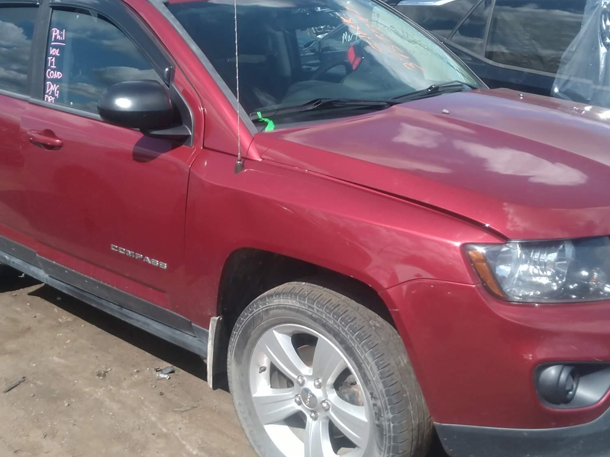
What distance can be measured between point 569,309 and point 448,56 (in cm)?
220

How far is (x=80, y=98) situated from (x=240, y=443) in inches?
68.0

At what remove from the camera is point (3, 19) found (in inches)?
167

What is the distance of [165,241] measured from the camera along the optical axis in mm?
3284

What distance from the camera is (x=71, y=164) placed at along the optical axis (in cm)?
363

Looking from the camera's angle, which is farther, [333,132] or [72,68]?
[72,68]

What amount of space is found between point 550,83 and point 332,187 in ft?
10.1

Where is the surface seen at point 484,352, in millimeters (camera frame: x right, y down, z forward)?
(535, 369, 2416)

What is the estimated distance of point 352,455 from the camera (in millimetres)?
2871

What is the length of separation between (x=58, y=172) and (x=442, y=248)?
6.75 ft

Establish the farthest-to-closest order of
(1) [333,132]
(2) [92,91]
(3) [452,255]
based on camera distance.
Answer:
(2) [92,91]
(1) [333,132]
(3) [452,255]

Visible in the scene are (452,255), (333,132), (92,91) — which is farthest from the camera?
(92,91)

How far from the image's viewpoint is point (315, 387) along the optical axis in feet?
9.49

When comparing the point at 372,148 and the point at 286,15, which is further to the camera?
the point at 286,15

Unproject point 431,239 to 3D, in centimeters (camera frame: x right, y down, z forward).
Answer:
(38, 3, 245)

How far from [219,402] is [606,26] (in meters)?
3.47

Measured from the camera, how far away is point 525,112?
3.38m

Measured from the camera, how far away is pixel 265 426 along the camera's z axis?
3.11m

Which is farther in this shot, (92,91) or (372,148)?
(92,91)

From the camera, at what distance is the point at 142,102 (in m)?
3.04

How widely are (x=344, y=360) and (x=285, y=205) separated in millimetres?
567

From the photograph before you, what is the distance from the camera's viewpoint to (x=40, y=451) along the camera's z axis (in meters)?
3.37

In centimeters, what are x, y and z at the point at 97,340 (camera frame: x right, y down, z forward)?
(-115, 62, 442)
